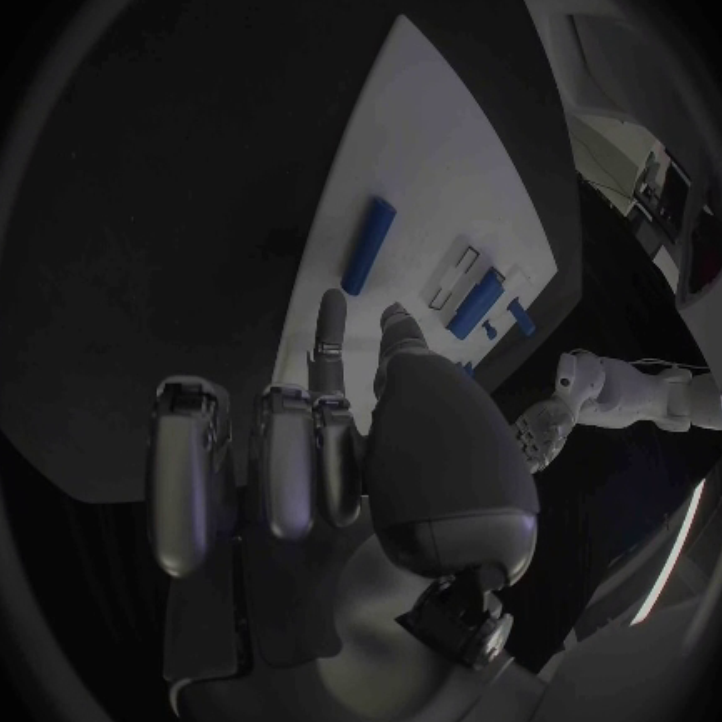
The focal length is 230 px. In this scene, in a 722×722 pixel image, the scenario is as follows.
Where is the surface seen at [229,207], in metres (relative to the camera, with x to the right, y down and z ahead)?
(-0.067, -0.064, 0.094)

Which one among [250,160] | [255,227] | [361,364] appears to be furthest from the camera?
[361,364]

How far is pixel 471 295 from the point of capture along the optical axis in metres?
0.193

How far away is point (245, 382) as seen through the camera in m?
0.182

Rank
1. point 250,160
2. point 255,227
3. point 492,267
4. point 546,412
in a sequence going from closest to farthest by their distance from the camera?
point 250,160 → point 255,227 → point 492,267 → point 546,412

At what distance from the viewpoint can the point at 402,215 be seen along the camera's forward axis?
13.3cm

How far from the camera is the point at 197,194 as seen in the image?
0.081 m

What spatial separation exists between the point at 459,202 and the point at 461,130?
44mm

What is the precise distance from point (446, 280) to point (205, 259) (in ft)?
0.584

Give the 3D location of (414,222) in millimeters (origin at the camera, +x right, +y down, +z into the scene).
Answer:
(36, -76, 140)

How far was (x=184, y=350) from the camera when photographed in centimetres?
13.4

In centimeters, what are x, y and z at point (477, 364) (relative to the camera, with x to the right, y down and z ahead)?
(23.0, 0.4, 40.9)

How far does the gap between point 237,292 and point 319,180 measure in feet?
0.242

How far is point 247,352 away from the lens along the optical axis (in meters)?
0.162

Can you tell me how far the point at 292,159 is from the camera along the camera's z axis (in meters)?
0.091

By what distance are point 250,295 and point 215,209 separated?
5.1cm

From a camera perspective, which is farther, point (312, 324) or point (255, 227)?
point (312, 324)

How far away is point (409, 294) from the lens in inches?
7.41

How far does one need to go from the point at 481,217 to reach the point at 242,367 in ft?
0.725

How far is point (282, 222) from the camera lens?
0.365ft

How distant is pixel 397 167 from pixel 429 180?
0.083 feet

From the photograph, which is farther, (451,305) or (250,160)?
(451,305)
